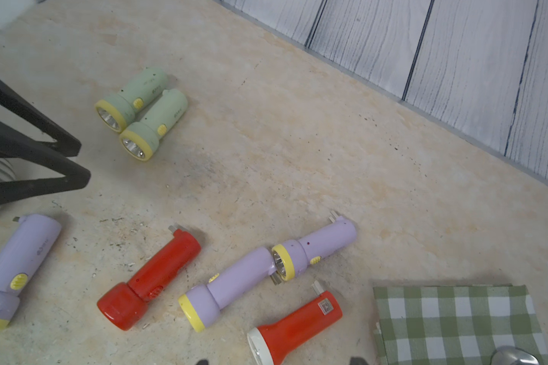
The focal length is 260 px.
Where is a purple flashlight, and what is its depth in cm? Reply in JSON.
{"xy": [283, 264], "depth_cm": 31.8}
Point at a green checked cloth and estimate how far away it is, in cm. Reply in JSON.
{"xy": [442, 331], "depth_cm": 33.3}
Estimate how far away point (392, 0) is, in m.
0.439
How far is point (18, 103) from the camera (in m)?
0.188
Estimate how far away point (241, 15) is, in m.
0.561
